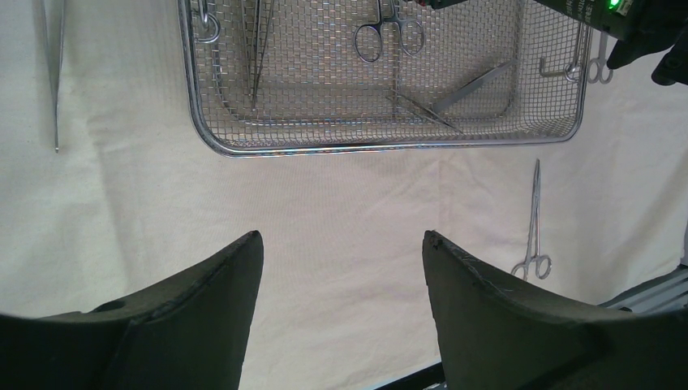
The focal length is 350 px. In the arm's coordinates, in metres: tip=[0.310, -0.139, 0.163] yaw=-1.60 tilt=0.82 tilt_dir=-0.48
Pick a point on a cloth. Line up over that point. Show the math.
Cloth: pixel (122, 207)
Spot straight below the gripper: (265, 190)
Offset right in the image ≈ -0.101 m
Offset up in the image ≈ -0.006 m
Image right, in the arm's axes = (cos(yaw), sin(yaw)) = (cos(-1.60), sin(-1.60)) = (-0.029, -1.000)
Image up, in the arm's axes = (-sin(yaw), cos(yaw)) = (1.000, -0.029)
Move = offset right · image right + offset up · image up = -0.101 · (-0.029, -1.000) + (-0.006) · (1.000, -0.029) = (-0.003, 0.101) m
Target = tip + move = (0.310, -0.139) + (-0.003, 0.101) = (0.307, -0.038) m
Length of the move = √((-0.003)² + 0.101²) = 0.101 m
Lined up to begin with (within 0.02 m)? 0.101 ≥ 0.02, so no
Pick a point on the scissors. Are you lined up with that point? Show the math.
Scissors: pixel (402, 22)
Spot straight below the gripper: (265, 190)
Offset right in the image ≈ 0.127 m
Offset up in the image ≈ 0.144 m
Image right, in the arm's axes = (cos(yaw), sin(yaw)) = (cos(-1.60), sin(-1.60)) = (-0.029, -1.000)
Image up, in the arm's axes = (-sin(yaw), cos(yaw)) = (1.000, -0.029)
Move = offset right · image right + offset up · image up = 0.127 · (-0.029, -1.000) + 0.144 · (1.000, -0.029) = (0.140, -0.131) m
Target = tip + move = (0.310, -0.139) + (0.140, -0.131) = (0.450, -0.270) m
Length of the move = √(0.140² + (-0.131)²) = 0.192 m
Lined up (within 0.02 m)? 0.192 ≥ 0.02, so no
